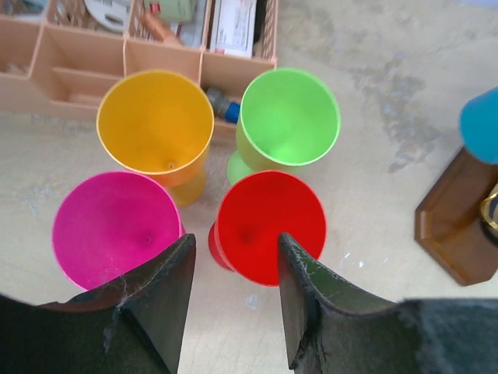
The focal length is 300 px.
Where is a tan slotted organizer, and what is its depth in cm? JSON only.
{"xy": [61, 62], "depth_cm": 33.5}
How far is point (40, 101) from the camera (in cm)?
33.0
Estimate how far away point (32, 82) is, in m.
0.295
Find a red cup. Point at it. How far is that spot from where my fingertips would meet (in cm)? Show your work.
Where the fingertips would meet: pixel (236, 240), depth: about 14.8 cm
Red cup: pixel (270, 202), depth: about 27.3 cm
Ahead = object depth - fingertip depth = 27.3 - 14.8 = 12.5 cm
Right of the fingertips: about 2.4 cm
Down from the fingertips: about -1.3 cm
Total distance = sqrt(ahead^2 + right^2 + down^2) = sqrt(12.5^2 + 2.4^2 + (-1.3)^2) = 12.8 cm
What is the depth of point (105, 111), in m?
0.220
